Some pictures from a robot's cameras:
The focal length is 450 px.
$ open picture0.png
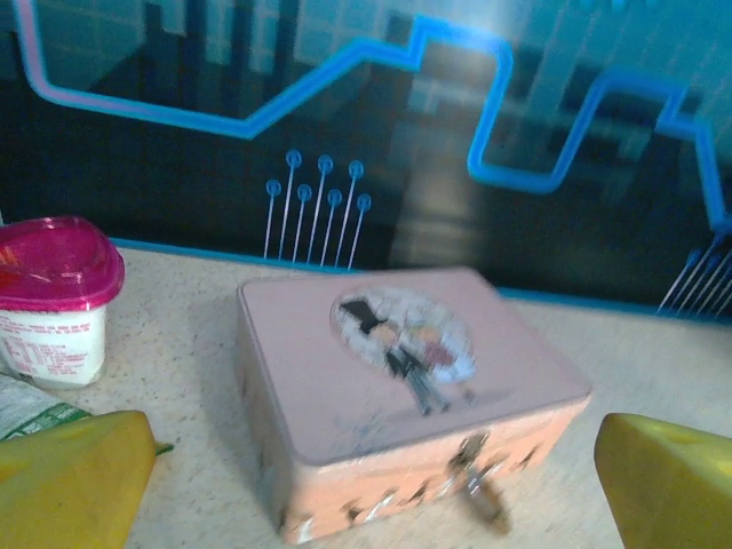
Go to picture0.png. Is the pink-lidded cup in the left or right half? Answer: left
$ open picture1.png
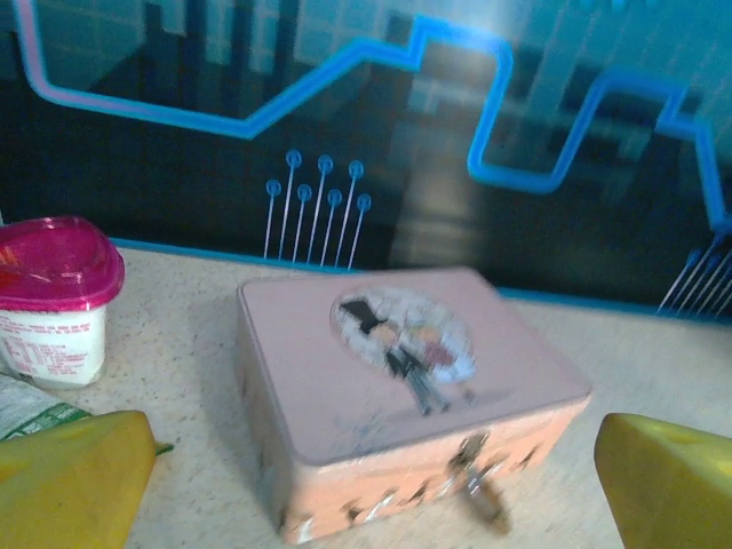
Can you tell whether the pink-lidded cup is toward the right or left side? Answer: left
